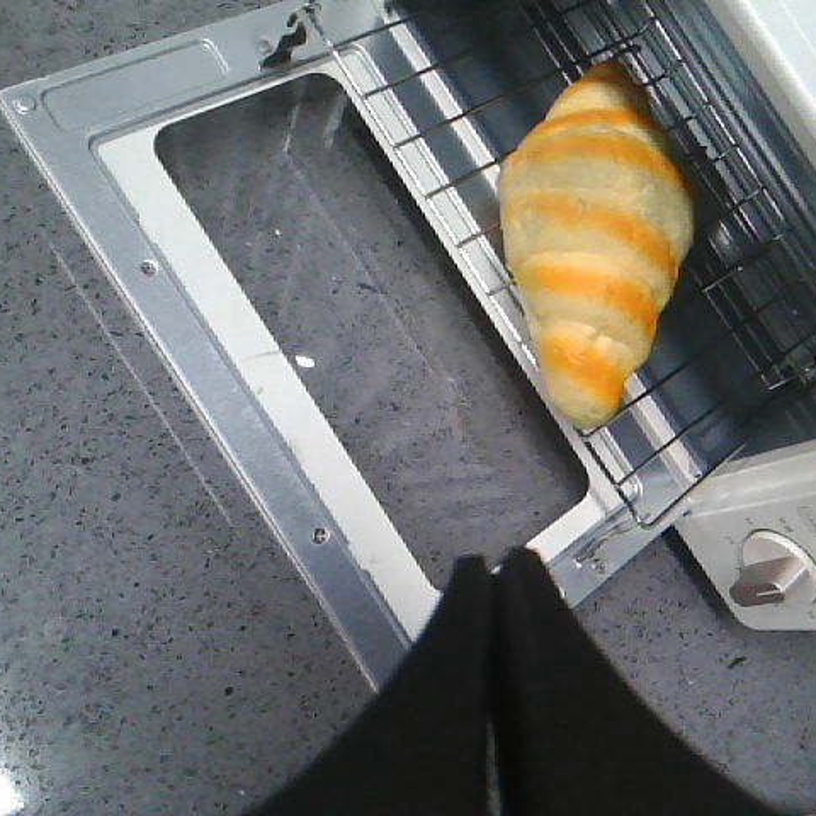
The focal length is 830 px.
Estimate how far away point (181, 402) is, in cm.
34.2
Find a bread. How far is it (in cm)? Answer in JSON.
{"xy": [595, 203], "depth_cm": 31.0}
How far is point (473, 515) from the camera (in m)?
0.380
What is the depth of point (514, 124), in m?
0.412
